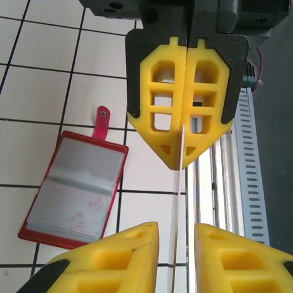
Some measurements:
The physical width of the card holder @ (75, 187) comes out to 4in.
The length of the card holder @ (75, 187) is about 7in.
